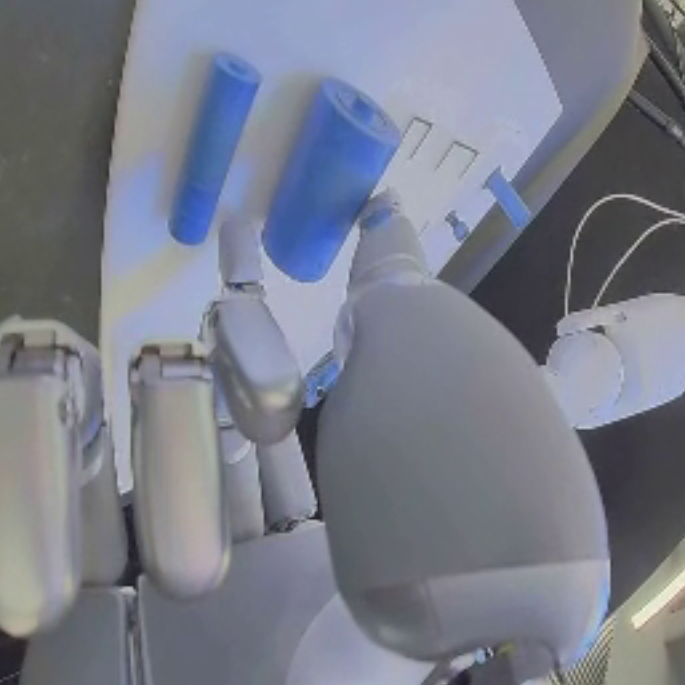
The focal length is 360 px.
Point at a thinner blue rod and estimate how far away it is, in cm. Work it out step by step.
Position in the image: (214, 147)
Edge pixels: (179, 242), (239, 62)
Apparent size = √((239 - 179)² + (242 - 62)²) = 190 px
Real size ≈ 4.9 cm
Distance from the camera = focal length · real size / apparent size = 360 · 4.9 / 190 = 9.3 cm
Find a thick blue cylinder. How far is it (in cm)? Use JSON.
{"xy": [329, 174], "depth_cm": 11.7}
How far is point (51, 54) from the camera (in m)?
0.06
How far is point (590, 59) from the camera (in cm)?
26.4
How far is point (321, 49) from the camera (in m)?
0.11
